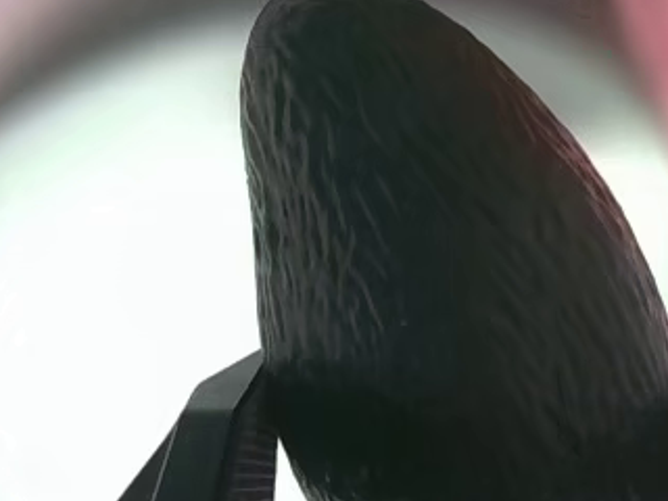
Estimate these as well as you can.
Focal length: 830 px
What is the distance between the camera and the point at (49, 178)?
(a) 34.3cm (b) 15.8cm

b

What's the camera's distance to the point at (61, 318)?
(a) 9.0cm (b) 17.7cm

b

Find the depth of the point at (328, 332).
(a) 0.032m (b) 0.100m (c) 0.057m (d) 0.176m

b

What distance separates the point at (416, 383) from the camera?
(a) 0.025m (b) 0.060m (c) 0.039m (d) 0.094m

d

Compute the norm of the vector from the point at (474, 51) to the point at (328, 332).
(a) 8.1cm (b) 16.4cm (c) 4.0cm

c

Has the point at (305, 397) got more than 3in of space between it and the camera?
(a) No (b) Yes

b

